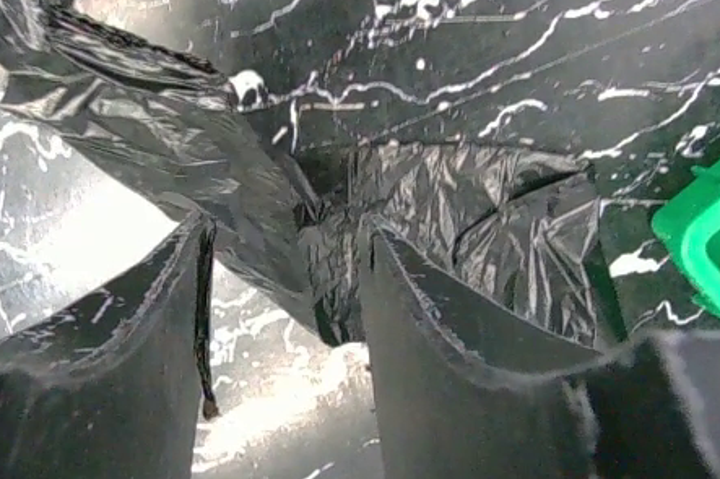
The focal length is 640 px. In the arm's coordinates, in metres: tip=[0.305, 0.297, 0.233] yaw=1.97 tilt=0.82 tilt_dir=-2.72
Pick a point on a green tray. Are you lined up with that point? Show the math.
Green tray: pixel (702, 226)
Going straight down, the gripper lands at: (304, 161)
Error right in the image: about 0.192 m
Error up in the image: about -0.028 m
Image right, in the arm's axes = (cos(yaw), sin(yaw)) = (cos(1.97), sin(1.97)) = (-0.389, 0.921)
Image up, in the arm's axes = (-sin(yaw), cos(yaw)) = (-0.921, -0.389)
Move = error right * image right + error up * image up = 0.192 * (-0.389, 0.921) + (-0.028) * (-0.921, -0.389) = (-0.049, 0.188) m
Goal = tip + move = (0.305, 0.297) + (-0.049, 0.188) = (0.256, 0.485) m
Length of the move = sqrt((-0.049)^2 + 0.188^2) = 0.194 m
Lined up (within 0.02 m)? 0.194 >= 0.02, so no
